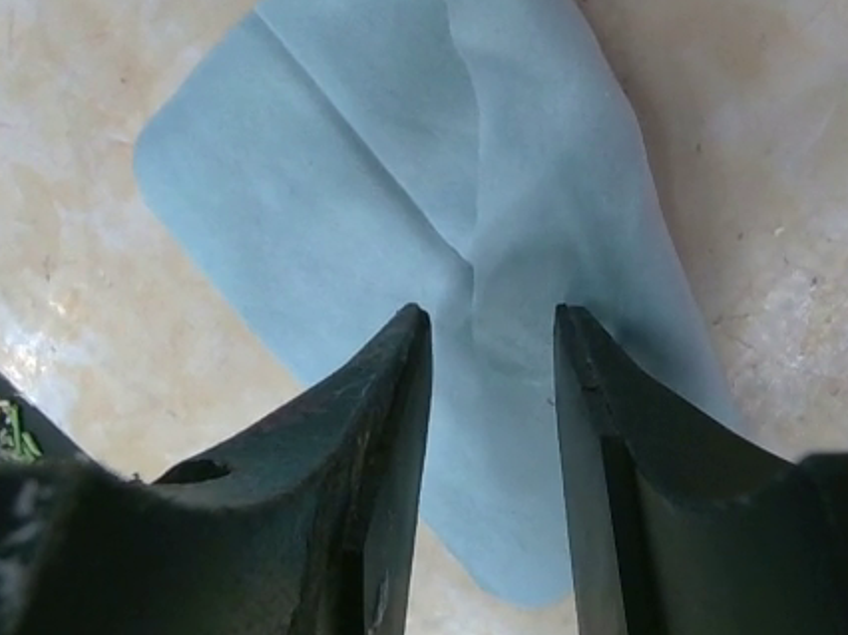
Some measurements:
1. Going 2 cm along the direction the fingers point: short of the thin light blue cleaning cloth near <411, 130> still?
yes
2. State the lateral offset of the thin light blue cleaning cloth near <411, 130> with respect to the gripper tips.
left: 0.7 in
